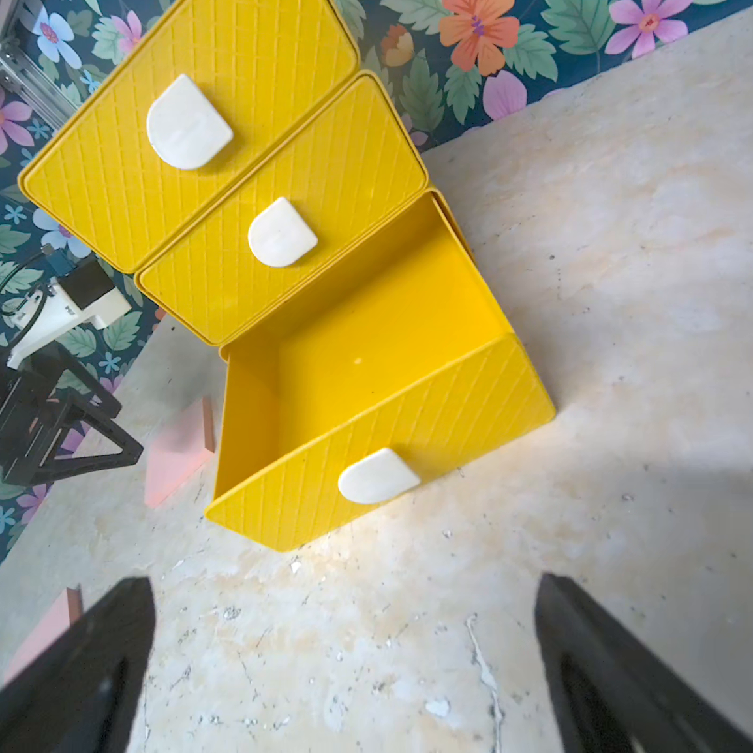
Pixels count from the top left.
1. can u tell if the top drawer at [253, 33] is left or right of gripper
To grasp the top drawer at [253, 33], the jaws have to slide left.
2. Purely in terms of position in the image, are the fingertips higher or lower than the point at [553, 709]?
In the image, the fingertips appear higher than the point at [553, 709].
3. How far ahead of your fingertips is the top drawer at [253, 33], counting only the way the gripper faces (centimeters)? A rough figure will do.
The forward distance from the fingertips along the approach axis to the top drawer at [253, 33] is 19 cm.
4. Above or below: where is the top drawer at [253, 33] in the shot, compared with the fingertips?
In the shot, the top drawer at [253, 33] is above the fingertips.
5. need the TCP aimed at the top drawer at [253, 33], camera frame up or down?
In the wrist camera frame, the gripper points at the top drawer at [253, 33] by going up.
